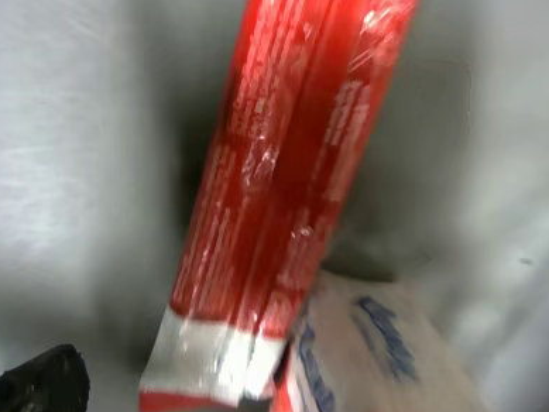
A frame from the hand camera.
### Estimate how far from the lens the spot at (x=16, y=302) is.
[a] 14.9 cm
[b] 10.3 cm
b

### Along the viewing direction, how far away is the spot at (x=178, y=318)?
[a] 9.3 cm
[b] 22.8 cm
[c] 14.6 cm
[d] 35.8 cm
a

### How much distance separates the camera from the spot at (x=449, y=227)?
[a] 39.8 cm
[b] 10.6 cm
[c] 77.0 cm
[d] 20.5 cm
b

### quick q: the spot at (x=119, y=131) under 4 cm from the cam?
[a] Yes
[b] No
b

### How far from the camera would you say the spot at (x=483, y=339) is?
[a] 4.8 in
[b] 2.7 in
a

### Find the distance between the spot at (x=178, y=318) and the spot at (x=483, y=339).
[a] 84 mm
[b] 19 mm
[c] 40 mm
a

